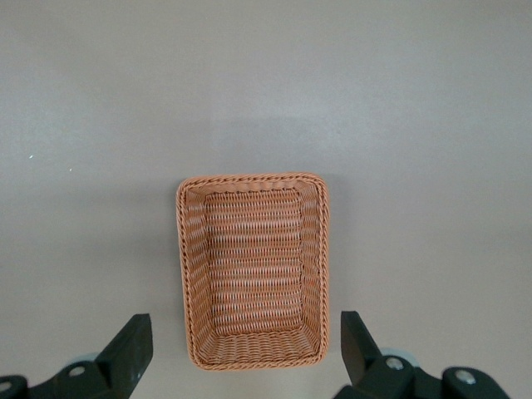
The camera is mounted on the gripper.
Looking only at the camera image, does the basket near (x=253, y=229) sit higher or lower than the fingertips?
Higher.
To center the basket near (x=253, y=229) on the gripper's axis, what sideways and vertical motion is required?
1.0 cm to the left; 3.8 cm down.
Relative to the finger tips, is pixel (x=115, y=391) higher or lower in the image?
Lower.
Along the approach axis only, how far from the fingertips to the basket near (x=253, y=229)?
41.1 cm.
